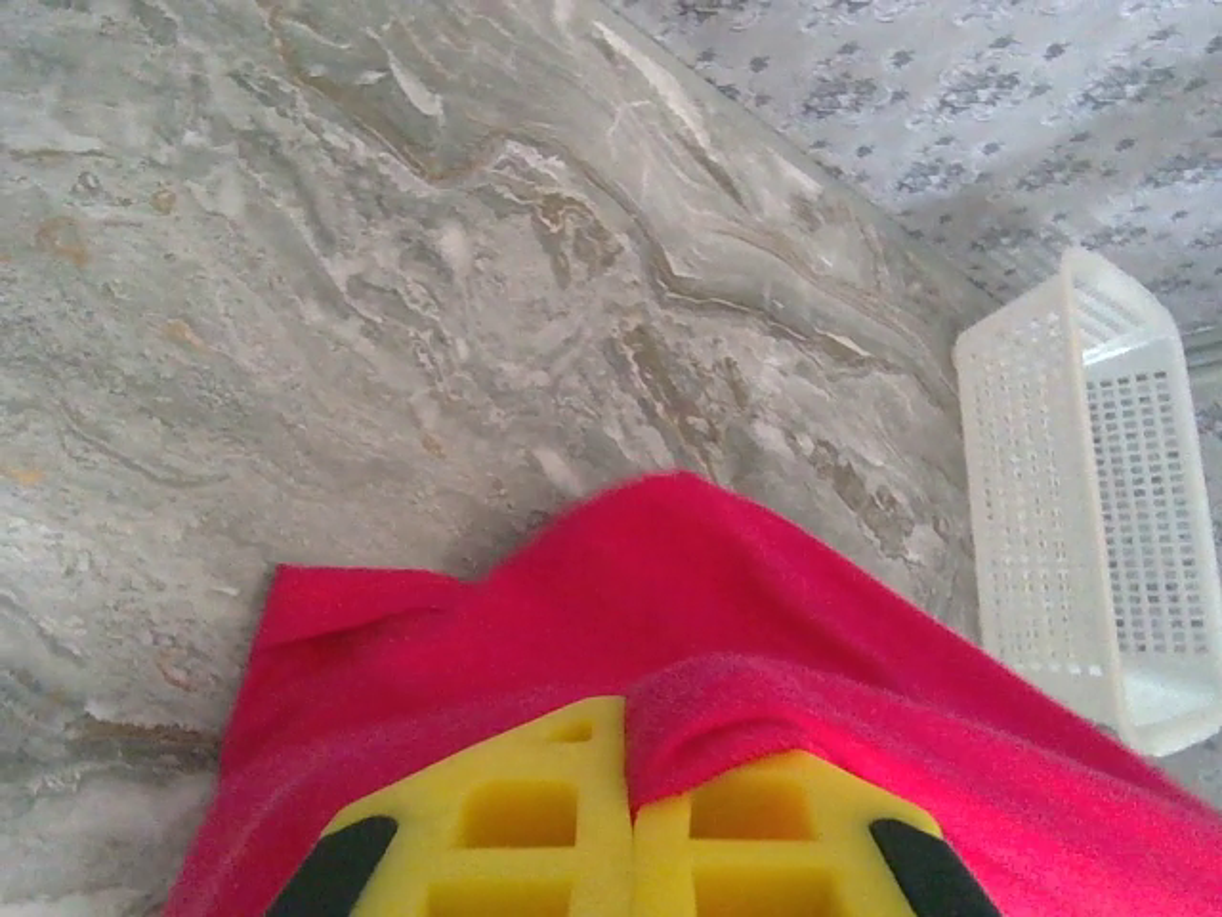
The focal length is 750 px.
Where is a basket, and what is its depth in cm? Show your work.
Location: (1096, 562)
Edge pixels: (1066, 253), (1113, 728)
Size in pixels = √((1113 − 1066)² + (728 − 253)²) = 477 px
Physical size ≈ 31.6 cm
Distance = focal length × physical size / size in pixels = 750 × 31.6 / 477 = 49.7 cm
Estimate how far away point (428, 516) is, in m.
0.30
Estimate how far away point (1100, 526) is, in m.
0.47
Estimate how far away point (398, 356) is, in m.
0.30
